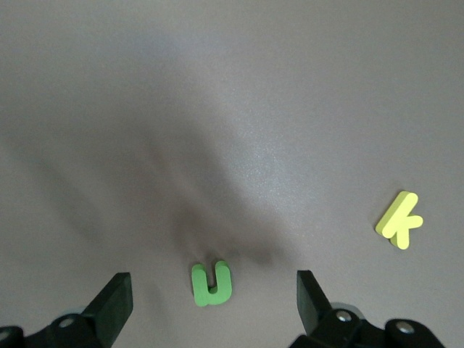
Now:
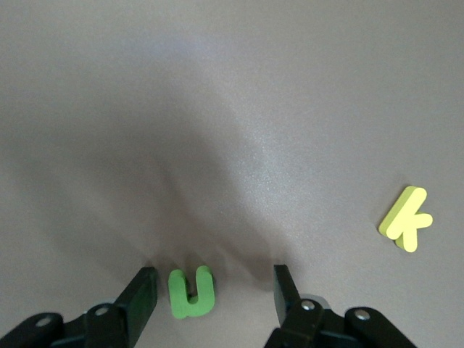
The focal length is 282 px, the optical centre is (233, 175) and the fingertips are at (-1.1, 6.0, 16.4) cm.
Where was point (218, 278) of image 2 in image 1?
[234, 271]
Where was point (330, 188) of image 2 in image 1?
[332, 193]
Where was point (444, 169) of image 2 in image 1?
[434, 176]
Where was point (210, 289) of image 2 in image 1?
[228, 281]
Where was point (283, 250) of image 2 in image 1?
[291, 247]
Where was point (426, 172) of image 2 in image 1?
[418, 179]
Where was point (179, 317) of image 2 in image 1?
[201, 305]
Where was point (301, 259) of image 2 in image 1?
[307, 255]
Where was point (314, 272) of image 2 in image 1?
[318, 266]
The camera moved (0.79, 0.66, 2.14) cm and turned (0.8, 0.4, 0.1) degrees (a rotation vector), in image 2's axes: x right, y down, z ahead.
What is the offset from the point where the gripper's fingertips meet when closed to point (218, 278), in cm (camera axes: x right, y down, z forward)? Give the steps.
Same point in image 1: (234, 271)
Lens distortion: small
Without the rotation = (234, 271) rotated by (-0.8, -0.4, -0.1) degrees = (232, 275)
Shift in x = 232 - 218 = 14 px
Pixels from centre = 232 - 233 = -1 px
Depth = (focal length * move right - pixels from centre * move ahead) / shift = (282 * 0.79 - (-1) * 2.14) / 14 = (222.78 - (-2.14)) / 14 = 224.92 / 14 = 16.1 cm
Right of the camera = (x - centre x) * depth / focal length = (218 - 233) * 16.1 / 282 = -0.9 cm
Down from the camera = (y - centre y) * depth / focal length = (278 - 175) * 16.1 / 282 = 5.9 cm
Offset = (right, down, depth) - fingertips = (-0.9, 5.9, 16.1) - (-1.1, 6.0, 16.4) = (0.2, -0.1, -0.3) cm
Is that point where the fingertips would close? yes
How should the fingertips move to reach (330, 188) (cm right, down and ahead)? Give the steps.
Same point in image 1: (332, 193)
Lens distortion: small
Without the rotation = (332, 193) rotated by (-0.8, -0.4, -0.1) degrees = (330, 197)
Shift in y = 197 - 188 = 9 px, too small to triangulate
Estimated depth ~ 15.6 cm
Right of the camera = (x - centre x) * depth / focal length = (330 - 233) * 15.6 / 282 = 5.4 cm
Down from the camera = (y - centre y) * depth / focal length = (188 - 175) * 15.6 / 282 = 0.7 cm
Offset = (right, down, depth) - fingertips = (5.4, 0.7, 15.6) - (-1.1, 6.0, 16.4) = (6.5, -5.3, -0.8) cm
Is that point where the fingertips would close? no
